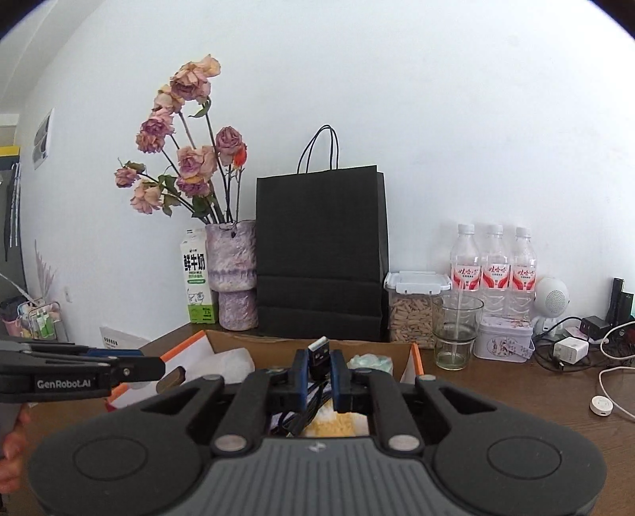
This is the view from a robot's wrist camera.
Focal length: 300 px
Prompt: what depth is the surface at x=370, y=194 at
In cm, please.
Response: The range from the camera to the surface at x=370, y=194 is 47.5 cm.

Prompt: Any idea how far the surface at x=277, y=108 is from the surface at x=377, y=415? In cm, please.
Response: Between the surface at x=277, y=108 and the surface at x=377, y=415, the distance is 72.1 cm.

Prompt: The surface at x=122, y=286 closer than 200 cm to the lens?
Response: Yes

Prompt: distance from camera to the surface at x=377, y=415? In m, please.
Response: In camera coordinates, the surface at x=377, y=415 has a depth of 0.070 m.

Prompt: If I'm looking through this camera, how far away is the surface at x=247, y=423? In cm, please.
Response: In camera coordinates, the surface at x=247, y=423 has a depth of 6.4 cm.

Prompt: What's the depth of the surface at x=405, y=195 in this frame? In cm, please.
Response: Seen from the camera, the surface at x=405, y=195 lies at a depth of 57.1 cm.

